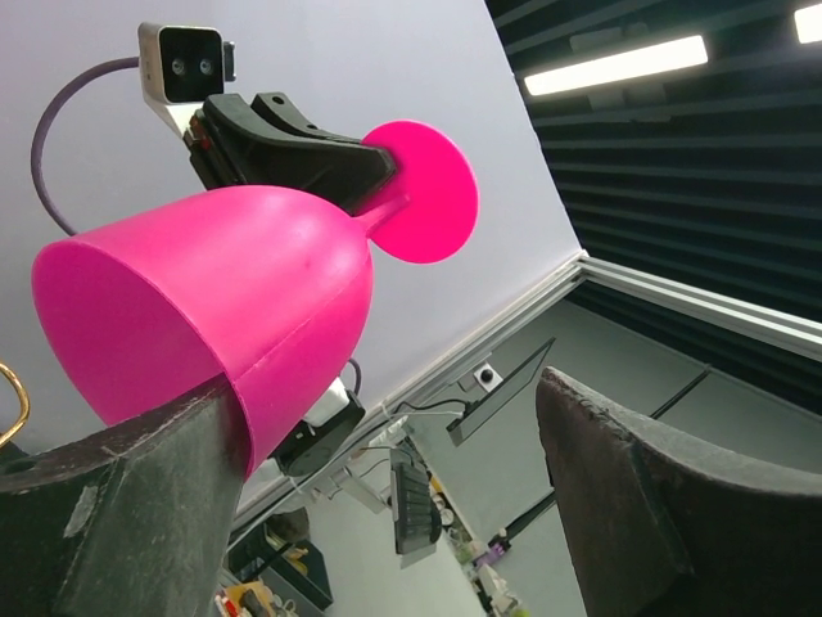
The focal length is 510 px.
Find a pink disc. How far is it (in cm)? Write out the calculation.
Location: (432, 196)
Edges: (420, 124), (420, 262)
Apparent span = 262 - 124 = 138 px
Actual span ≈ 6.9 cm
Depth = focal length * actual span / apparent span = 510 * 6.9 / 138 = 25.5 cm
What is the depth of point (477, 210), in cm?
24.4
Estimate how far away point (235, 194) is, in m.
0.152
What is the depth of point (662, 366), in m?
3.238
